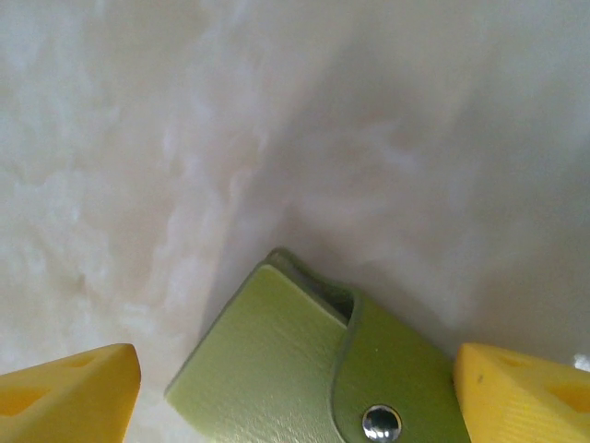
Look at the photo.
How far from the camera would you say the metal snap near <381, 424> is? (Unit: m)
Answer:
0.089 meters
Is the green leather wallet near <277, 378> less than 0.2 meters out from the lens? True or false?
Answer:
True
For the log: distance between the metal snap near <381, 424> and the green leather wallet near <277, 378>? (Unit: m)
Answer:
0.030 meters
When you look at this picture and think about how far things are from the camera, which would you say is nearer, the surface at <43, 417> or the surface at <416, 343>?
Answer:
The surface at <43, 417>
